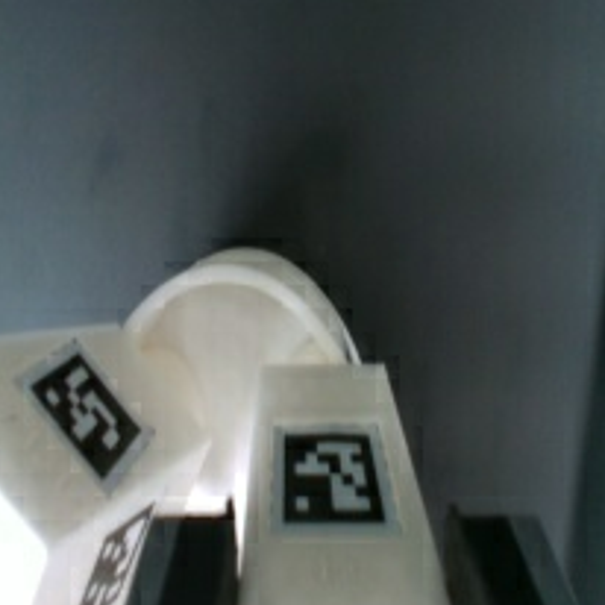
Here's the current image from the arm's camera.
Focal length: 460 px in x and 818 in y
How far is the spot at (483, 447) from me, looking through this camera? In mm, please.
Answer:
Maybe 166 mm.
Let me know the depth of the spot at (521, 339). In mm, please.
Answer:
It's about 161 mm away.
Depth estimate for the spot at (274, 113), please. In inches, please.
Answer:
I'd say 6.3 in.
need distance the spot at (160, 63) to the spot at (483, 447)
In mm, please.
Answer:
About 138 mm, straight-line.
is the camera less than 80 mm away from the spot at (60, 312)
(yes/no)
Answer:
no
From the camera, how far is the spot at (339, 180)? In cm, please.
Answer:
Depth: 16.1 cm.
